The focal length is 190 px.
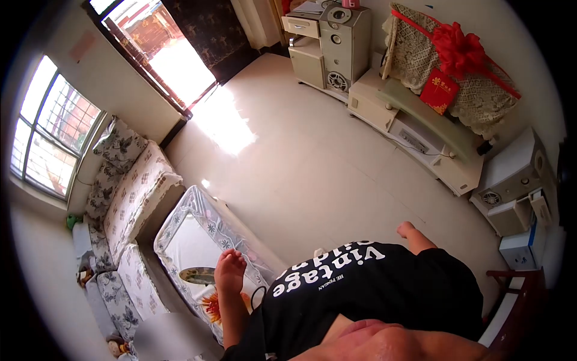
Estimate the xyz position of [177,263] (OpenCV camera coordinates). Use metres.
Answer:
(-0.793, 0.559, 1.033)

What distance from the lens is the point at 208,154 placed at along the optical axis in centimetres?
167.6

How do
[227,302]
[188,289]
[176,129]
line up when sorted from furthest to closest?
[176,129], [188,289], [227,302]

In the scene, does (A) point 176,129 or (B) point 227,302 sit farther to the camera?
(A) point 176,129

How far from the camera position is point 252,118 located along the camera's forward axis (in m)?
1.89

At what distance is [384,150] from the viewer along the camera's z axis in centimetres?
138.1

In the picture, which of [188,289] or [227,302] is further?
[188,289]

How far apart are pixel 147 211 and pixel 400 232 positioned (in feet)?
6.14

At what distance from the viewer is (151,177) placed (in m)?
1.31

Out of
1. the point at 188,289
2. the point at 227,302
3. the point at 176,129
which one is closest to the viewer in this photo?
the point at 227,302

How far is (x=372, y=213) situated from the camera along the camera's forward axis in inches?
48.59

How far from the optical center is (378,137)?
1410 mm

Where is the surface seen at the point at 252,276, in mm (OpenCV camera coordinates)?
(-209, 514, 918)

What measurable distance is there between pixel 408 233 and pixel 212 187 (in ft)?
5.22

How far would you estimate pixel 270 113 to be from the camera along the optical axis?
1.80 meters

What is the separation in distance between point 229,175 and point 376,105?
1.39 metres

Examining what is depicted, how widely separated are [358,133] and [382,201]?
62.0 cm

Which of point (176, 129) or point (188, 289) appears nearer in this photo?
point (188, 289)

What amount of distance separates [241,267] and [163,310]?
4.043 ft

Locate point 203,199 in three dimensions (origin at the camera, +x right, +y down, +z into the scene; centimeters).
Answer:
(-59.5, 10.2, 116.1)

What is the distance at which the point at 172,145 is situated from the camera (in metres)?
1.88

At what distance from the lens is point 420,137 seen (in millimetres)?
1095

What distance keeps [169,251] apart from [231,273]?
40.26 inches
